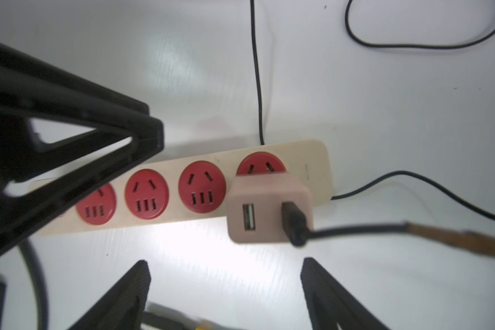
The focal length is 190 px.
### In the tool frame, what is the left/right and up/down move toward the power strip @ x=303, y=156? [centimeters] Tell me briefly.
Move 5 centimeters to the right and 3 centimeters up.

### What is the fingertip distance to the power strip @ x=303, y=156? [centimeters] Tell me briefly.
The power strip @ x=303, y=156 sits 9 centimeters from the gripper's fingertips.

